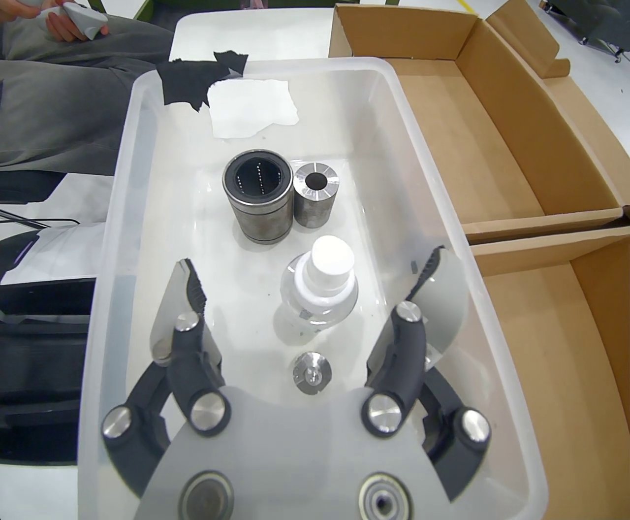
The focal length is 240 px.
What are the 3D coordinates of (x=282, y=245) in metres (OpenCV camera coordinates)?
(-0.022, -0.005, 0.227)

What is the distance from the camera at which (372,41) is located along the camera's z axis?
1.019 ft

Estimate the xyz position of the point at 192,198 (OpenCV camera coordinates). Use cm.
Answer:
(-11.6, -5.5, 24.0)

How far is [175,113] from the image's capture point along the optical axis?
7.58 inches

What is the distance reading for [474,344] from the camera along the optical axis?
11.6 centimetres

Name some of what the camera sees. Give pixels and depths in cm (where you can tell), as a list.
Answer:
- dark linear bearing (257, 194)
- small metal disc (311, 373): 18.1 cm
- bore (316, 180): 19.9 cm
- white paper scrap (253, 105): 19.8 cm

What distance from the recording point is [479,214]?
246mm

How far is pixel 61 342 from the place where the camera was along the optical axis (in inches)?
17.27

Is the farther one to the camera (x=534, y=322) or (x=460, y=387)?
(x=534, y=322)

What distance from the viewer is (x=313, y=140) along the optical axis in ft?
0.794

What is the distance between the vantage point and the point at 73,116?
361 millimetres

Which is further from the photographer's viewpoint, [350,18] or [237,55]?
[350,18]

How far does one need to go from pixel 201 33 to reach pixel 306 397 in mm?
514

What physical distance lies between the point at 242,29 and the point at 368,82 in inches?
12.11

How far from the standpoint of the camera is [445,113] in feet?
0.982

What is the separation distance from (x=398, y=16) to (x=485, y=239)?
1.054ft

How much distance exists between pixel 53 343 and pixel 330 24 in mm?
777

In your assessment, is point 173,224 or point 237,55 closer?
point 237,55
